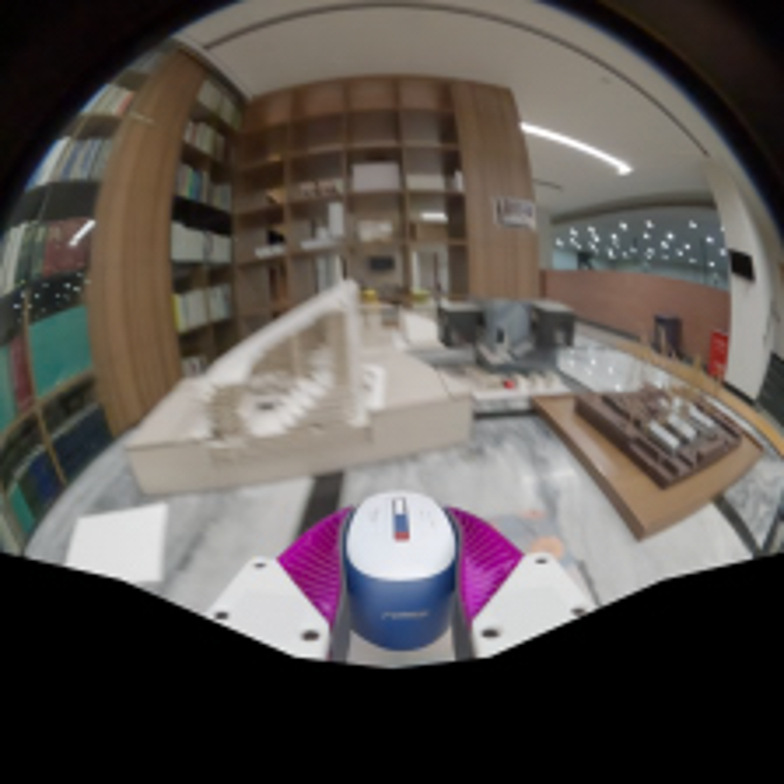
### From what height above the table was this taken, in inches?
10.1 inches

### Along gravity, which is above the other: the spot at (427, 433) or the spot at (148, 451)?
The spot at (148, 451)

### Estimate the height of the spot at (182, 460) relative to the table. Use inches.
2.1 inches

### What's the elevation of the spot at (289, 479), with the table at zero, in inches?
0.0 inches

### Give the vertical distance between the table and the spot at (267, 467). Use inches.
1.0 inches

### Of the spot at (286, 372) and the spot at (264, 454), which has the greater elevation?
The spot at (286, 372)

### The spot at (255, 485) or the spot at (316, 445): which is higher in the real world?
The spot at (316, 445)

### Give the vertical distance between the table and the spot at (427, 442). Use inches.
0.7 inches

